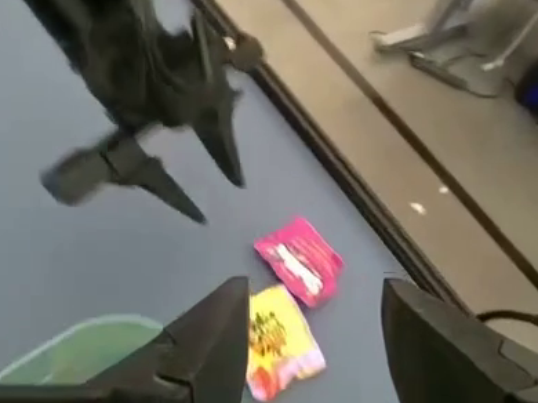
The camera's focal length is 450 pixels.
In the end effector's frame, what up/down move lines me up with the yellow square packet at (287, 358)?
Down by 19.8cm.

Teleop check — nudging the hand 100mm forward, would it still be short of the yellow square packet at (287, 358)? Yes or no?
Yes.

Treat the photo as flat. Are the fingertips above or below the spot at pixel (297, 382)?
Above.

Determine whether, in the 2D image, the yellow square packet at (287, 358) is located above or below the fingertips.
Below.

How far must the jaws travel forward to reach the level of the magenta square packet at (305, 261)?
30.6cm.

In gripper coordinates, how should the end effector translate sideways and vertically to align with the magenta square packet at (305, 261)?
Right by 1.7cm, down by 14.5cm.

